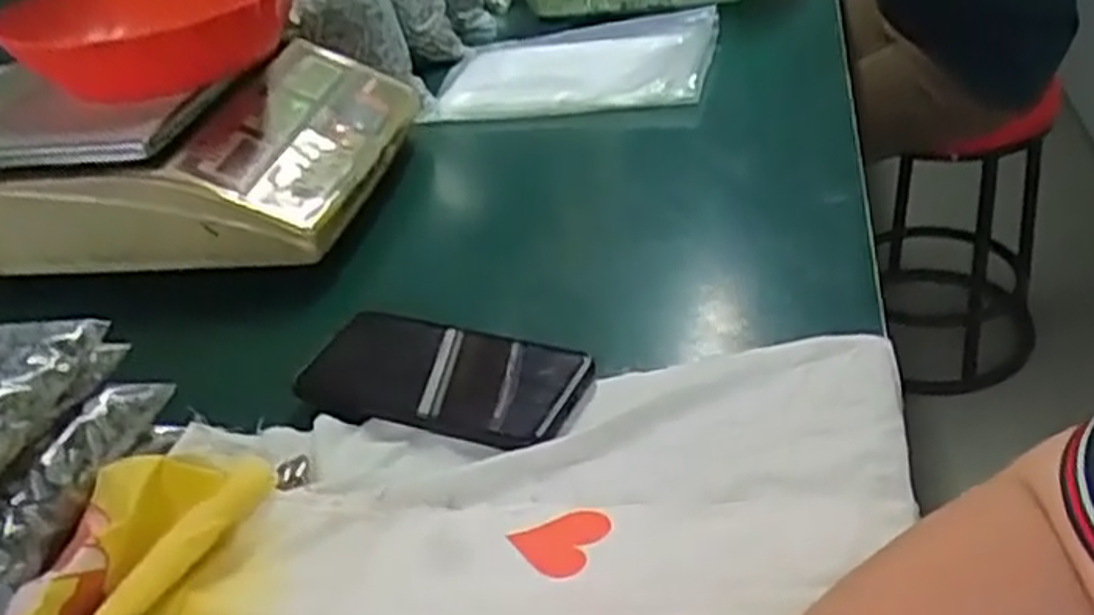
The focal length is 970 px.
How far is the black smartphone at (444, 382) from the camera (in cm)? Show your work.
Edge pixels: (311, 361), (575, 406)
Real size across the line of sight ≈ 15.1 cm
Size in the image = √((575 − 311)² + (406 − 361)²) = 268 px
Depth = focal length × real size ÷ size in the image = 970 × 15.1 ÷ 268 = 54.7 cm
